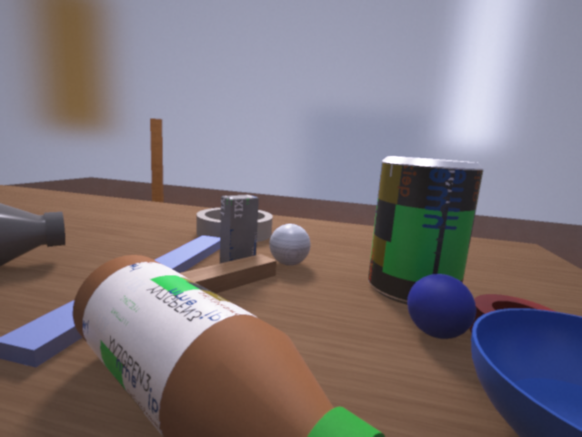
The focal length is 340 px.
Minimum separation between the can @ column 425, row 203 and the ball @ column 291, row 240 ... 6 centimeters
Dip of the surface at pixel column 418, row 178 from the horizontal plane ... 90°
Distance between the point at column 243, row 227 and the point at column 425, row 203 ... 15 centimeters
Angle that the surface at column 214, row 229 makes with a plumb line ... 0°
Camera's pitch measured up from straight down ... 78°
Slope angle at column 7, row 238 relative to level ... 87°
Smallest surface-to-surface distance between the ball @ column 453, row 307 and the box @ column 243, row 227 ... 15 centimeters
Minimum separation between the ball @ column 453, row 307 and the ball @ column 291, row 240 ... 11 centimeters
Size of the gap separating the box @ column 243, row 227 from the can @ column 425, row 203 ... 11 centimeters
